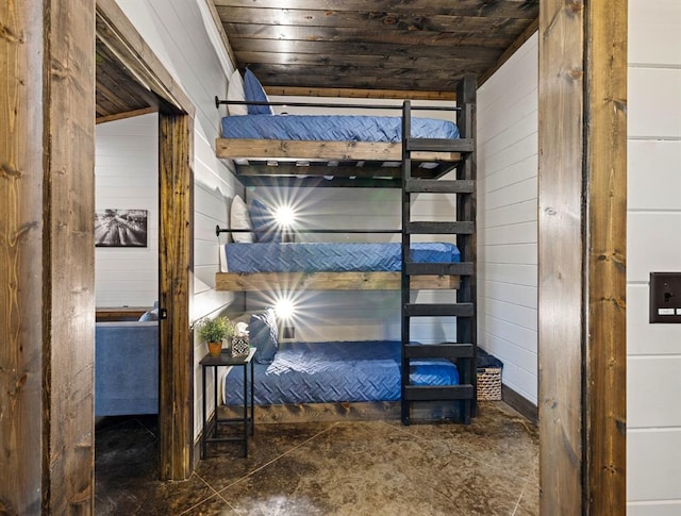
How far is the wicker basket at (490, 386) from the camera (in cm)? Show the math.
Edge pixels: (489, 367), (489, 401)
Physical size ≈ 31.2 cm
Size in pixels = 401 - 367 = 34 px
Focal length ≈ 350 px
Depth = focal length * physical size / size in pixels = 350 * 31.2 / 34 = 321.2 cm
